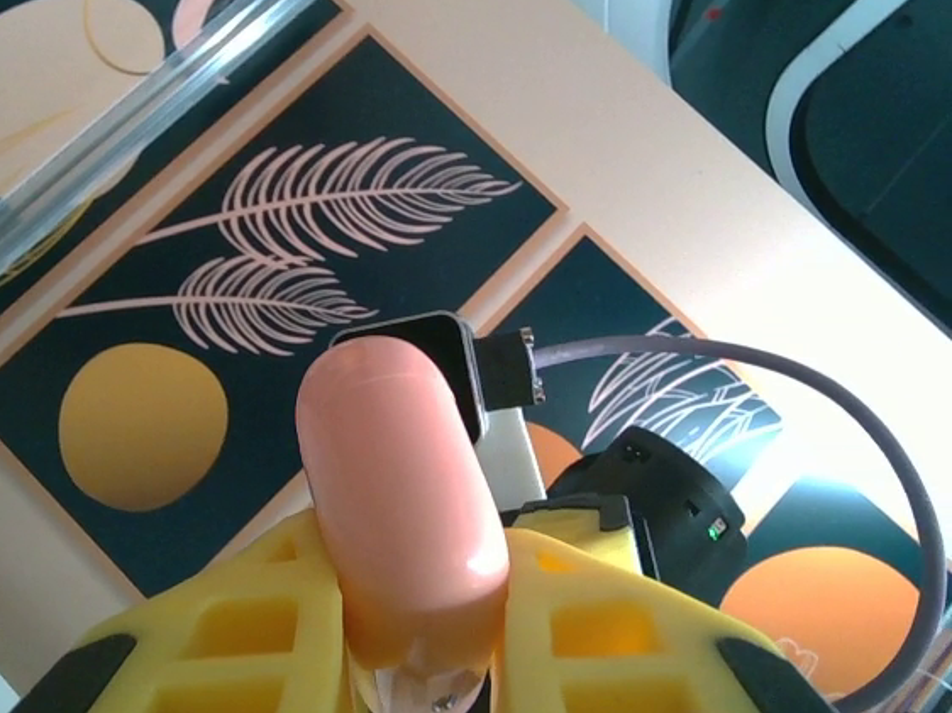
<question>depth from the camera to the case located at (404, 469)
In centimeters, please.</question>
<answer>7.7 cm</answer>
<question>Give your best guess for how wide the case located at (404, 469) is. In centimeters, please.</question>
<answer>2.0 cm</answer>
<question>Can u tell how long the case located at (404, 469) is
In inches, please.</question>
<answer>1.6 in</answer>
